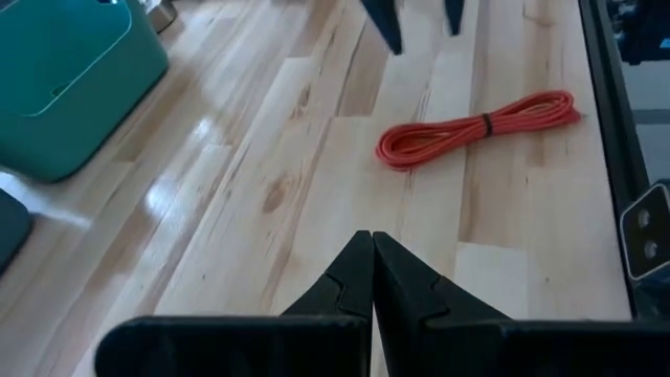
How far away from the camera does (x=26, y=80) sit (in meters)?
0.470

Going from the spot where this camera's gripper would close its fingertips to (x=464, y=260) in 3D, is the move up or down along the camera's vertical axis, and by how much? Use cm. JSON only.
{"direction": "down", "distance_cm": 2.8}

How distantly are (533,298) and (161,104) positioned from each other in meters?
0.461

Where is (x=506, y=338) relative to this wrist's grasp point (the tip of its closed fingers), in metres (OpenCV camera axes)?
(0.007, -0.004, -0.075)

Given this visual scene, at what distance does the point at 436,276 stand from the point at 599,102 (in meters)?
0.297

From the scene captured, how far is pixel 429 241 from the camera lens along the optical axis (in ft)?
0.806

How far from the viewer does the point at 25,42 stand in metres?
0.465

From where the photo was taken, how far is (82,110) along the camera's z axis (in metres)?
0.386

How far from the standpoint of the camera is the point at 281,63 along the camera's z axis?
0.428 meters

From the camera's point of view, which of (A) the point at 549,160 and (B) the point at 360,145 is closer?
(A) the point at 549,160

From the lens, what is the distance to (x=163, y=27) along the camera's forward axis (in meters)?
0.583

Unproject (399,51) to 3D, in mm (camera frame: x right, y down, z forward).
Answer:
(43, -96, 233)

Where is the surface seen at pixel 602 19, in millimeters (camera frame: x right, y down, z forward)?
(263, -171, 333)

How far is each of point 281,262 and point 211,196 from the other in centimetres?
10.9

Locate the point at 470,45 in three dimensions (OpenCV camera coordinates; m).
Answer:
(0.142, -0.155, 0.359)

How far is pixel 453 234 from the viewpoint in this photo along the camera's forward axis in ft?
0.801

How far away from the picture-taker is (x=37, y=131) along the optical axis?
351 mm

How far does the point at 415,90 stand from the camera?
34.0 cm

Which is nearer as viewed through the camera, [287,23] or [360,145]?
[360,145]

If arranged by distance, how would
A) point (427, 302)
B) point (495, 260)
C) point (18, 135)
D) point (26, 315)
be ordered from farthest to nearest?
1. point (18, 135)
2. point (26, 315)
3. point (495, 260)
4. point (427, 302)

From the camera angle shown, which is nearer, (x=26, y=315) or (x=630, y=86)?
(x=26, y=315)

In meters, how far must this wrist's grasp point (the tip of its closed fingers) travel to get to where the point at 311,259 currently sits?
0.158

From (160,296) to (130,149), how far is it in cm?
21.4

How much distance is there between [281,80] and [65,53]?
0.365 m

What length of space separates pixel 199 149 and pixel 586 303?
14.24 inches

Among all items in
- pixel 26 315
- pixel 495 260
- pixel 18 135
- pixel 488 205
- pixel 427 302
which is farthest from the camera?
pixel 18 135

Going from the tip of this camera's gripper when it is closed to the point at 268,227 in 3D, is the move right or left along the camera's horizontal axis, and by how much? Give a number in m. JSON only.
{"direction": "left", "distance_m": 0.068}
